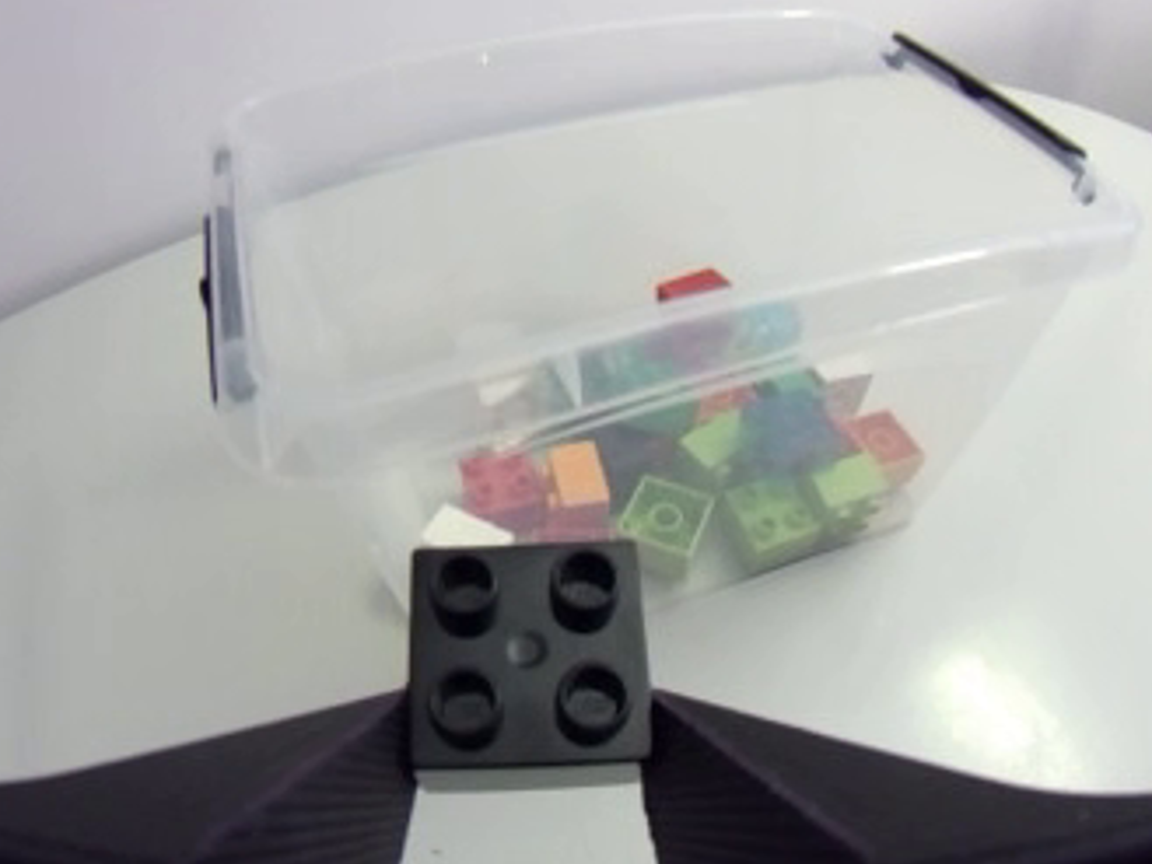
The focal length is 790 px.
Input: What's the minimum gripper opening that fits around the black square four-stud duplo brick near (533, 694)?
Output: Approx. 3.1 cm.
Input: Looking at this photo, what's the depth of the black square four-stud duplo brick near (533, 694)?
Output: Approx. 9.9 cm.
